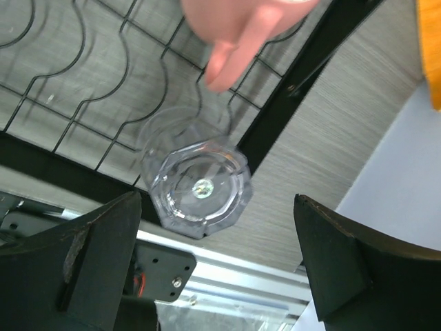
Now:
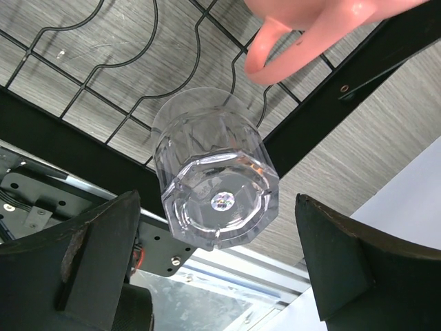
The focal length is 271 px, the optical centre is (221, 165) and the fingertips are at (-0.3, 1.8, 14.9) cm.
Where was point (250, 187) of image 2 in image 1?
[223, 172]
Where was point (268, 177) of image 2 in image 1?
[237, 160]
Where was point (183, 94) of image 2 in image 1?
[158, 115]
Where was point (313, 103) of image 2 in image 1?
[270, 108]
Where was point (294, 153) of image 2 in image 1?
[261, 149]
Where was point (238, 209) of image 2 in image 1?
[217, 195]
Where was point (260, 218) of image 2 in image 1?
[238, 200]
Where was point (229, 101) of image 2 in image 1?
[198, 116]
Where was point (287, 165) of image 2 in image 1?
[257, 162]
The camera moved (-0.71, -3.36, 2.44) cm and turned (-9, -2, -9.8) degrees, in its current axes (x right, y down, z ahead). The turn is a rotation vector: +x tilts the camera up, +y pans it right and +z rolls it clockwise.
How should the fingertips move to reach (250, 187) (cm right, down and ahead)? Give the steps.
Same point in image 1: (223, 172)
Lens distortion: small
Without the rotation = (223, 172) rotated by (9, 2, 9.8) degrees = (235, 130)
Parallax in y = 130 - 187 = -57 px
Pixels from centre = 130 - 165 = -35 px
Depth = (focal length · move down - pixels from centre · move ahead) / parallax = (271 · (-3.36) - (-35) · 2.44) / (-57) = (-910.56 - (-85.4)) / (-57) = -825.16 / (-57) = 14.5 cm
Right of the camera = (x - centre x) · depth / focal length = (250 - 221) · 14.5 / 271 = 1.6 cm
Down from the camera = (y - centre y) · depth / focal length = (187 - 165) · 14.5 / 271 = 1.2 cm
From the fingertips = (right, down, depth) - fingertips = (1.6, 1.2, 14.5) - (-0.3, 1.8, 14.9) = (1.9, -0.6, -0.4) cm
Is that point where the fingertips would close? yes
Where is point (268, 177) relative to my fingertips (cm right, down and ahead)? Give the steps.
Same point in image 1: (237, 160)
Lens distortion: small
Without the rotation = (237, 160) rotated by (9, 2, 9.8) degrees = (251, 121)
Parallax in y = 121 - 177 = -56 px
Pixels from centre = 121 - 165 = -44 px
Depth = (focal length · move down - pixels from centre · move ahead) / parallax = (271 · (-3.36) - (-44) · 2.44) / (-56) = (-910.56 - (-107.36)) / (-56) = -803.2 / (-56) = 14.3 cm
Right of the camera = (x - centre x) · depth / focal length = (268 - 221) · 14.3 / 271 = 2.5 cm
Down from the camera = (y - centre y) · depth / focal length = (177 - 165) · 14.3 / 271 = 0.6 cm
From the fingertips = (right, down, depth) - fingertips = (2.5, 0.6, 14.3) - (-0.3, 1.8, 14.9) = (2.8, -1.2, -0.6) cm
Is that point where the fingertips would close? maybe
